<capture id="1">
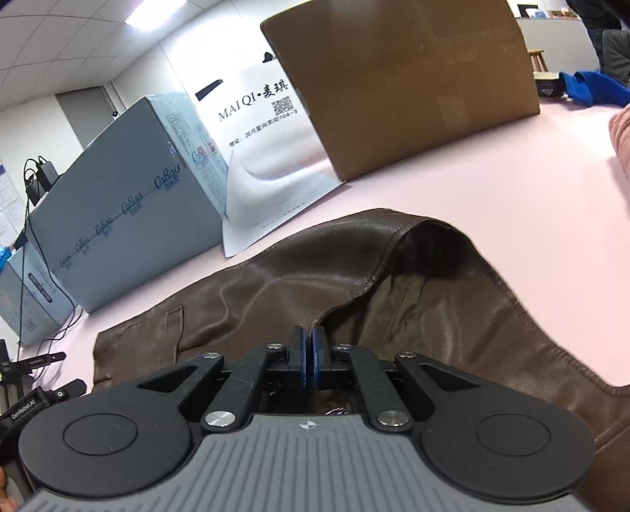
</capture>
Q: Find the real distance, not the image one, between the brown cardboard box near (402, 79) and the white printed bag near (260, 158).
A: 372 mm
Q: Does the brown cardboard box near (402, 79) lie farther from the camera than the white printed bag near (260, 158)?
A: No
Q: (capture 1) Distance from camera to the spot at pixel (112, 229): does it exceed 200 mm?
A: Yes
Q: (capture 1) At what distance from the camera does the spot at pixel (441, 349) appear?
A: 165 mm
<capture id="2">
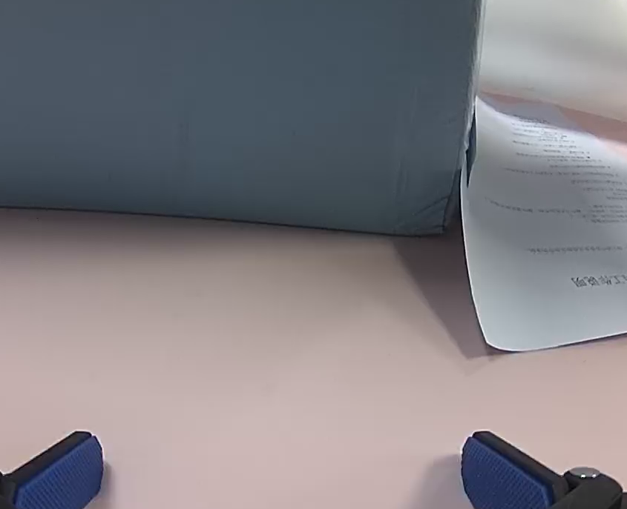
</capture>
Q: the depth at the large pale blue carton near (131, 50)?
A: 93 mm
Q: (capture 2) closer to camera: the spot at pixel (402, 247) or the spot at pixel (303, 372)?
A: The spot at pixel (303, 372)
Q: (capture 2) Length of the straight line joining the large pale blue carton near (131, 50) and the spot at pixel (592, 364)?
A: 95 mm
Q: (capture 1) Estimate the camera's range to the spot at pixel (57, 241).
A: 476 mm
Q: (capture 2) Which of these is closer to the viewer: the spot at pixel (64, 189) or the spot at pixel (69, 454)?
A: The spot at pixel (69, 454)
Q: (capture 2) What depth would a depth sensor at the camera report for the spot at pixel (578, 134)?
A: 173 mm
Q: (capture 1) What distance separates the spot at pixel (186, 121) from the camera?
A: 447 mm
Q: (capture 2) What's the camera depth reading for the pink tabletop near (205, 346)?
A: 82 mm
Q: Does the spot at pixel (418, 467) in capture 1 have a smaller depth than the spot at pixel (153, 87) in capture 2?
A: Yes
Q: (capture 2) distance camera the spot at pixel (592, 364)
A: 79 mm
